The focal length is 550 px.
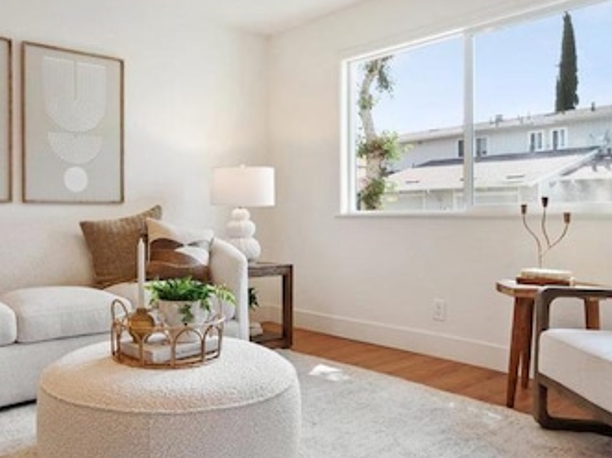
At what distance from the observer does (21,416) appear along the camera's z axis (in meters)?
2.26

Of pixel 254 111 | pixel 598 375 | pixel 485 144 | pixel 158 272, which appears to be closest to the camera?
pixel 598 375

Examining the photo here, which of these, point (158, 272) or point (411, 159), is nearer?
point (158, 272)

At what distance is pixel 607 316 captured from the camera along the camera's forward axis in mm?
3115

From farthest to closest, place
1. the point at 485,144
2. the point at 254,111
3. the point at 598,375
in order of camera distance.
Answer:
the point at 254,111, the point at 485,144, the point at 598,375

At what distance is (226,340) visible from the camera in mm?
2092

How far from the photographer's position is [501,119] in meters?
3.55

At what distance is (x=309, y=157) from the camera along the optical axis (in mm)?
4445

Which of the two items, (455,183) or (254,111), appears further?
(254,111)

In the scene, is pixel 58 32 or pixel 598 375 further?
pixel 58 32

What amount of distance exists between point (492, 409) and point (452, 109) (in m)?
1.92

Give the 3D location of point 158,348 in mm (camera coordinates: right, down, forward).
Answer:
(-493, 393, 1753)

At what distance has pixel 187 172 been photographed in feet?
13.6

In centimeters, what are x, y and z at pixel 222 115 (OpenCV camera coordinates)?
(-69, -92, 439)

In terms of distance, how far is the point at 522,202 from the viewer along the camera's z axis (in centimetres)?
346

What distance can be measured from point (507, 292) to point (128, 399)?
2013 millimetres

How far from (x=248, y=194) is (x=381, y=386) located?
1520 mm

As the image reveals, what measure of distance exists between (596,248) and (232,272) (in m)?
1.91

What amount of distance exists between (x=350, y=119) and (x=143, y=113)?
61.8 inches

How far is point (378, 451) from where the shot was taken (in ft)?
7.02

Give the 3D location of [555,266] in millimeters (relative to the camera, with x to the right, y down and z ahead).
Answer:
(1311, 204, 3279)

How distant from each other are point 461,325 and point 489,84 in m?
1.49

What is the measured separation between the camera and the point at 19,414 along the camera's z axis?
2.28 m
